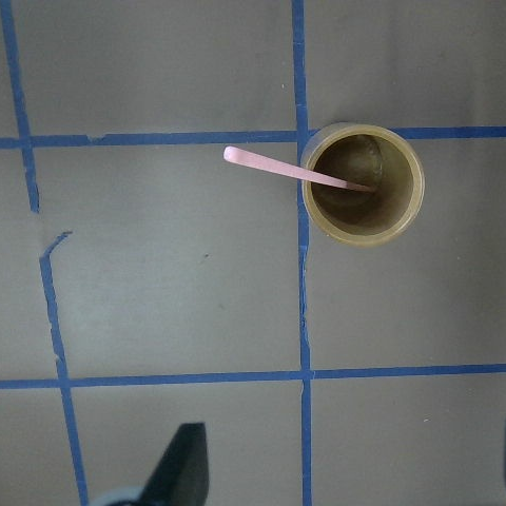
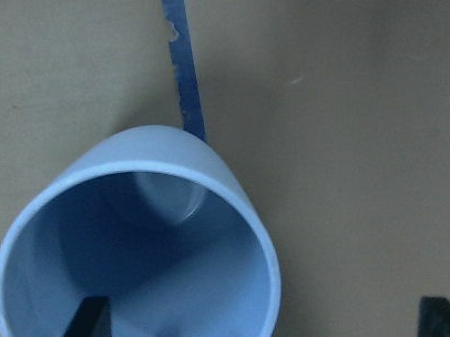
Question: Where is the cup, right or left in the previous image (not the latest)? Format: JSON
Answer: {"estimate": "right"}

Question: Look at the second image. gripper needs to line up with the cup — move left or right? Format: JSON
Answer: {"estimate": "left"}

